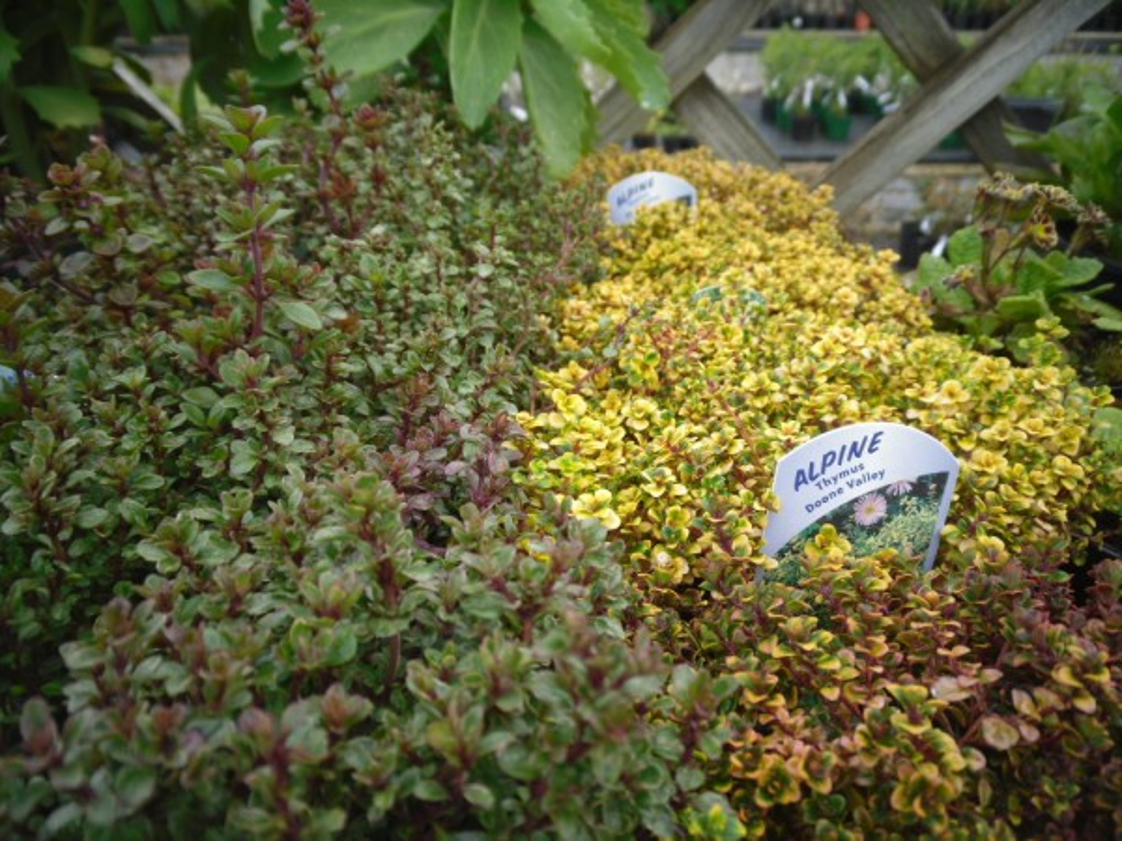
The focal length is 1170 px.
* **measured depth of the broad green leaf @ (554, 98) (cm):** 79
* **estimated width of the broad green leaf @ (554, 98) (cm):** 4
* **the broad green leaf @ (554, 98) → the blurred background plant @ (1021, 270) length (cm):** 33
